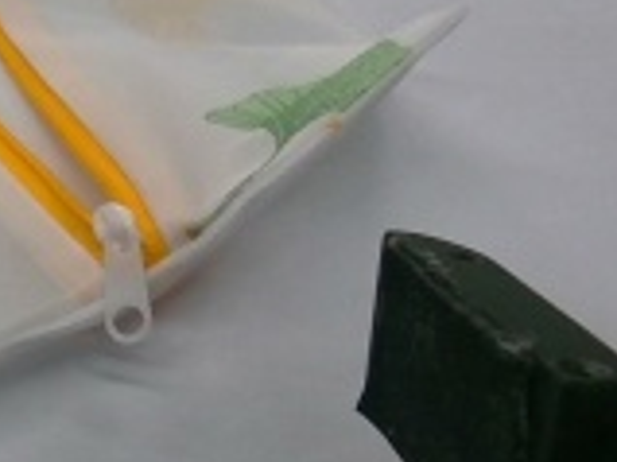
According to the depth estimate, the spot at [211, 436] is 14.6 cm from the camera.
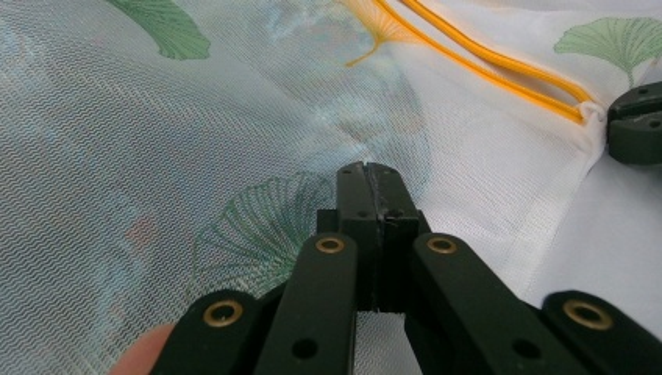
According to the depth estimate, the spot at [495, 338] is 4.7 cm from the camera.
